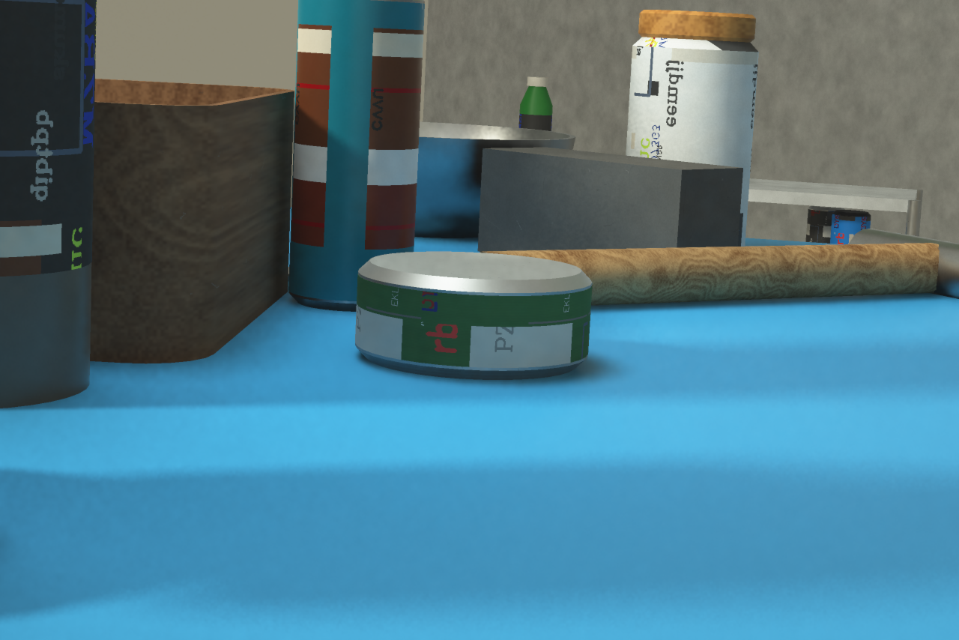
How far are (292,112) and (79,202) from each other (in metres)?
0.248

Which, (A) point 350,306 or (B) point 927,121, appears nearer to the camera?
(A) point 350,306

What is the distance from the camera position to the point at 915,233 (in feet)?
8.169

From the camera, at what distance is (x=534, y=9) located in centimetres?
547.7

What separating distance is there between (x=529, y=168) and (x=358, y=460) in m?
0.489

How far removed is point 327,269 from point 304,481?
294 millimetres

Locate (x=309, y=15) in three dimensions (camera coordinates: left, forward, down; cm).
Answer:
(7.0, 76.7, -12.6)

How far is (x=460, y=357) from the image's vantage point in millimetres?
638

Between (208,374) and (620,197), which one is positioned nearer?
(208,374)

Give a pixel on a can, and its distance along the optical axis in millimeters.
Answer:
(473,315), 635 millimeters

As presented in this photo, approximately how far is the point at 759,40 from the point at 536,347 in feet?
13.391

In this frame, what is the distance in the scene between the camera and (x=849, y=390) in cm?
65.8

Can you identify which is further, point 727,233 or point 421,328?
point 727,233

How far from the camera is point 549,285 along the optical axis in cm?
64.5

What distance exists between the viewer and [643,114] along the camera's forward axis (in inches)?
40.06

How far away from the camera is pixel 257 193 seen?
0.736 meters

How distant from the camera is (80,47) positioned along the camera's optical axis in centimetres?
56.7

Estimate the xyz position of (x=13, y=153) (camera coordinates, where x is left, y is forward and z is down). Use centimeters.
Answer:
(13.7, 54.9, -4.9)
